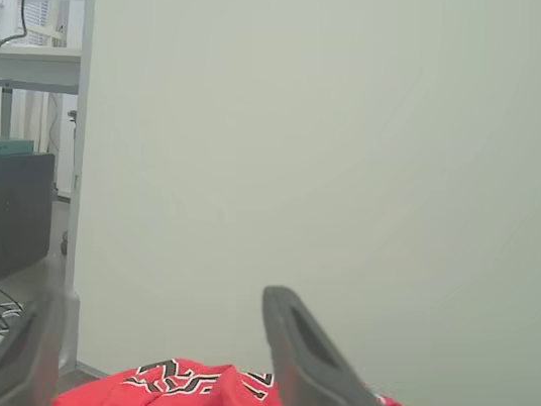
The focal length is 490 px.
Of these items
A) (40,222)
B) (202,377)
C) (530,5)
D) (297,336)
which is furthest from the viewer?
(40,222)

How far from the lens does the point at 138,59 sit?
907mm

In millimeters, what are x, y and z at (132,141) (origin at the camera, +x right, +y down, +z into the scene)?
(-255, -115, 917)

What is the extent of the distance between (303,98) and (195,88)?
189 millimetres

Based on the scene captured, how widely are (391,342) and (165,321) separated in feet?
1.322

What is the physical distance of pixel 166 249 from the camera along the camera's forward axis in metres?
0.907

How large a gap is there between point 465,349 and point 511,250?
0.152m

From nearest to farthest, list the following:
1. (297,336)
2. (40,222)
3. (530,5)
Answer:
(297,336), (530,5), (40,222)

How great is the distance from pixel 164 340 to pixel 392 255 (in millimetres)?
446

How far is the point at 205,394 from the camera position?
39.2cm

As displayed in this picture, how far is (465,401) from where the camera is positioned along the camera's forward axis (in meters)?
0.751

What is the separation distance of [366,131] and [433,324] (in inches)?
11.72

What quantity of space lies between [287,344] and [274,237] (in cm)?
75.2

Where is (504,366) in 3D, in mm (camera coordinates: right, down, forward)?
(322, 229, 735)

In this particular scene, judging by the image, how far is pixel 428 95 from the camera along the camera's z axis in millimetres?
757

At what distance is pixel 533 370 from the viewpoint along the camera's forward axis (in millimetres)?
723

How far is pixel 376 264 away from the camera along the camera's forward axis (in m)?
0.787

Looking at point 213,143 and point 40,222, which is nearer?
point 213,143

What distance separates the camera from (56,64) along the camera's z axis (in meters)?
1.146

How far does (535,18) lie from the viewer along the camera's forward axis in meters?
0.717

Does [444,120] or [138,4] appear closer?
[444,120]

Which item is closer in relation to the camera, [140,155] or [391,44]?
[391,44]

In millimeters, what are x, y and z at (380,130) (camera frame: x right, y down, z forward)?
(154, -101, 779)
